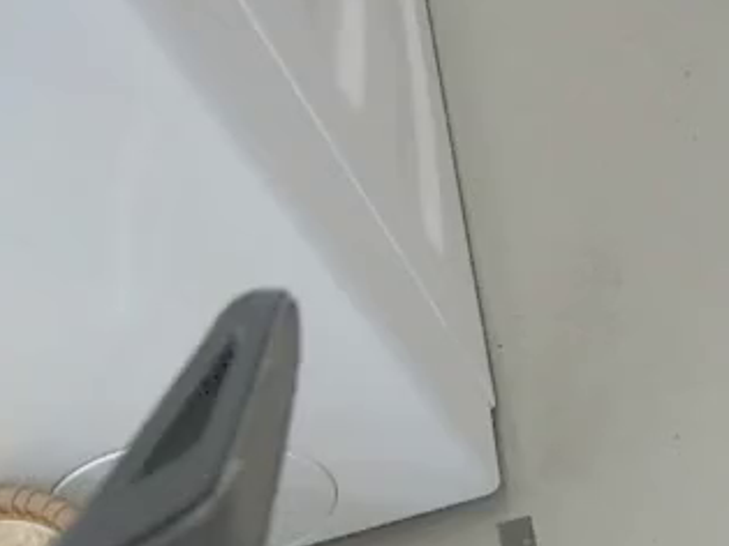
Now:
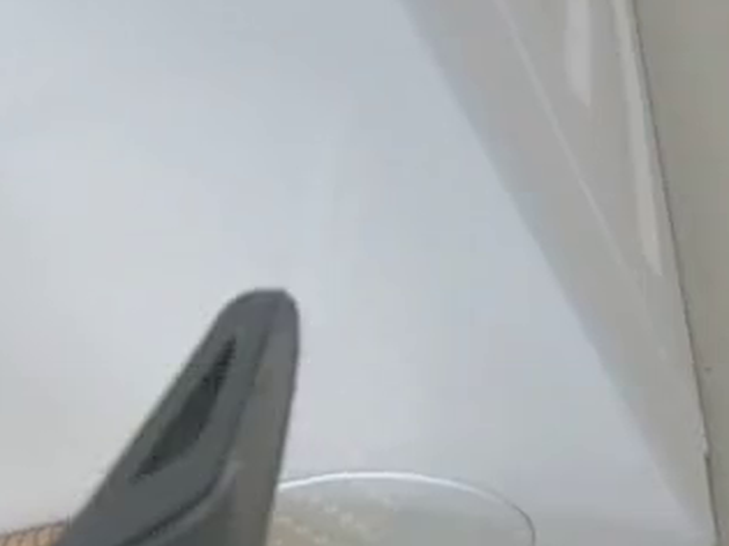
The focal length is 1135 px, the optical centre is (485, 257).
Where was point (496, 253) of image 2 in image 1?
[266, 242]
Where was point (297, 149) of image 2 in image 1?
[79, 163]
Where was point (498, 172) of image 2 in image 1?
[258, 174]
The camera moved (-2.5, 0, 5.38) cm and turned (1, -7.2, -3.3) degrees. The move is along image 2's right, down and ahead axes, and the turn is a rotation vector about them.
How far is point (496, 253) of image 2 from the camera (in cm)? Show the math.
In image 1: (266, 242)
Lens distortion: small
Corrected for the turn = (266, 242) rotated by (-1, 7.2, 3.3) degrees = (412, 254)
Shift in x = 412 - 496 = -84 px
Pixels from centre = 412 - 485 = -73 px
Depth = (focal length * move right - pixels from centre * move ahead) / shift = (1135 * (-2.5) - (-73) * 5.38) / (-84) = (-2837.5 - (-392.74)) / (-84) = -2444.76 / (-84) = 29.1 cm
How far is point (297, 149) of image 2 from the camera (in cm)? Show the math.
In image 1: (79, 163)
Lens distortion: small
Corrected for the turn = (79, 163) rotated by (-1, 7.2, 3.3) degrees = (239, 168)
Shift in x = 239 - 297 = -58 px
Pixels from centre = 239 - 485 = -246 px
Depth = (focal length * move right - pixels from centre * move ahead) / shift = (1135 * (-2.5) - (-246) * 5.38) / (-58) = (-2837.5 - (-1323.48)) / (-58) = -1514.02 / (-58) = 26.1 cm
